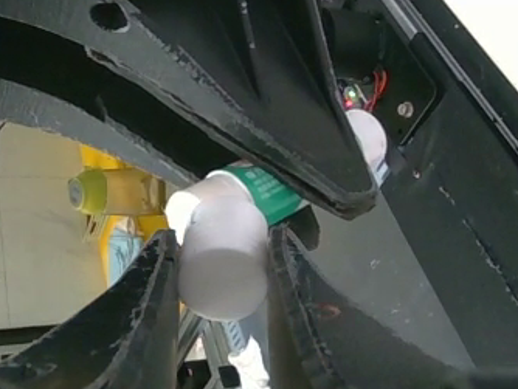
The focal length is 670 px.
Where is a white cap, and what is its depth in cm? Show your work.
Pixel: (224, 250)
Edges: (222, 197), (222, 320)
Apparent span = 320 - 197 = 123 px
True span ≈ 2.7 cm
Depth = focal length × true span / apparent span = 670 × 2.7 / 123 = 14.7 cm
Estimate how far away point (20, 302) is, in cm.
265.9
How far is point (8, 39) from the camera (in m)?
0.19
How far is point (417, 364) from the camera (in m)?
0.07
